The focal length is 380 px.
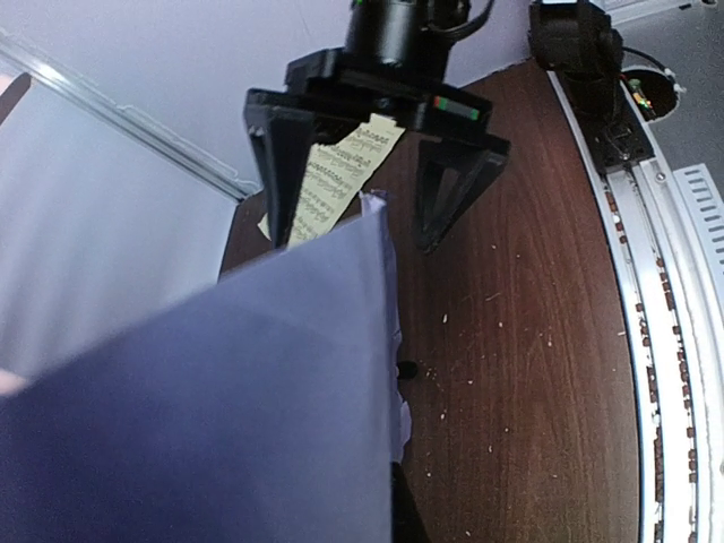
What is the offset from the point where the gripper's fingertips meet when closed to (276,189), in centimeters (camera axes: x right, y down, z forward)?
(-4.4, -9.5, 7.2)

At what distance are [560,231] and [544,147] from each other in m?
0.117

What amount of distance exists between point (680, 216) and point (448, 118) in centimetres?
27.3

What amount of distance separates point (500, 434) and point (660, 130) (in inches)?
14.29

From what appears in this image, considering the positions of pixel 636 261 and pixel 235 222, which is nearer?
pixel 636 261

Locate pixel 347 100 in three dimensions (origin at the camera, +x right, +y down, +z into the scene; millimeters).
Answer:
(-13, -97, 185)

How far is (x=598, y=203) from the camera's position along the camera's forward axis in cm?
33.7

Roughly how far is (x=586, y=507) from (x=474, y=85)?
0.559m

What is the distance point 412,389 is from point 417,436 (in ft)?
0.167

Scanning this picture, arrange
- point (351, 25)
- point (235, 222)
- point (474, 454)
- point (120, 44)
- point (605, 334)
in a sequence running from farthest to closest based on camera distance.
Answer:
point (235, 222) > point (120, 44) > point (474, 454) > point (605, 334) > point (351, 25)

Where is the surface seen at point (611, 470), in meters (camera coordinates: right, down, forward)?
(0.198, 0.155, 0.247)

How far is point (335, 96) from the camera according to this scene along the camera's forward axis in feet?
0.595

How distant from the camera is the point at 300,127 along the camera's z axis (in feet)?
0.482

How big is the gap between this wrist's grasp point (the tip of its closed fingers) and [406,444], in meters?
0.306

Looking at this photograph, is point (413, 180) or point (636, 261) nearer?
point (636, 261)

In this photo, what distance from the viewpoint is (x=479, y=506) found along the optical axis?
0.302 meters

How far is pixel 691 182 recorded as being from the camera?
0.900ft

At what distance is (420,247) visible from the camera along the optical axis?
0.806 ft

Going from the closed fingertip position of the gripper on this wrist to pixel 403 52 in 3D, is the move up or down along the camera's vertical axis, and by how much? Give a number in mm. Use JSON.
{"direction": "up", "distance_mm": 162}

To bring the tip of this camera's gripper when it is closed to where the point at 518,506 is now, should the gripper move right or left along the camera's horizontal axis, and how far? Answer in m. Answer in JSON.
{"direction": "right", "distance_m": 0.129}

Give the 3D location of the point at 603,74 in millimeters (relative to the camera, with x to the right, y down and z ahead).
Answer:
(228, -206, 288)

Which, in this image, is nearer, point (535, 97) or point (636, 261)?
point (636, 261)

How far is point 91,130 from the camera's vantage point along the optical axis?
1.972 ft

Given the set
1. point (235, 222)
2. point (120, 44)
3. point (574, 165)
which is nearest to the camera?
point (574, 165)

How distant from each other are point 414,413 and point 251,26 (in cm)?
61.7

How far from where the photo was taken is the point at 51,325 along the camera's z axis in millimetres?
496

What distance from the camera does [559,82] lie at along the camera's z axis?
0.417m
